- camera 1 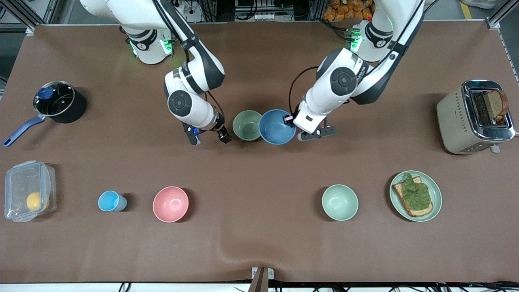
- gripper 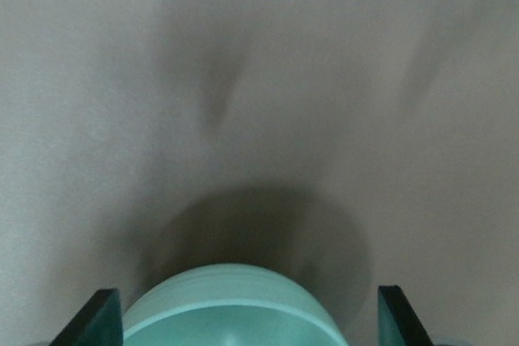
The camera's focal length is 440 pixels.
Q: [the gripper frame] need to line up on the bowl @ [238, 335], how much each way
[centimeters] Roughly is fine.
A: Left: 1 centimetre, down: 6 centimetres
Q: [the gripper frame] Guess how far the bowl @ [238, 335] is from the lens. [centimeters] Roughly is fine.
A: 24 centimetres
